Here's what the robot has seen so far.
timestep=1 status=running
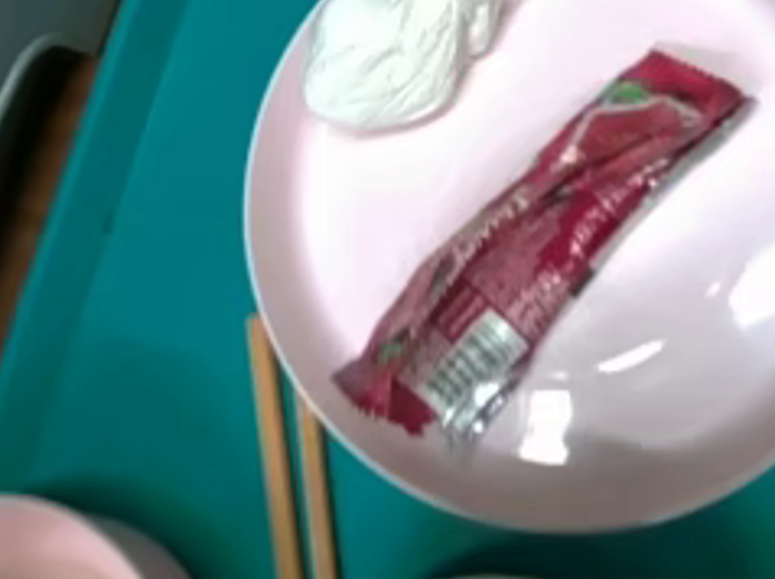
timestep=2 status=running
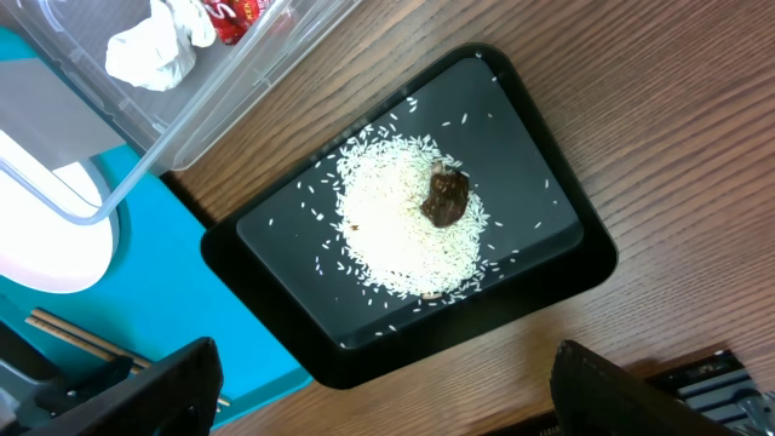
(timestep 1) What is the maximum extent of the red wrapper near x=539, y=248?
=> 13 cm.
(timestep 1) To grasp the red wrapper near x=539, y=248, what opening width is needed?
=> 3 cm.
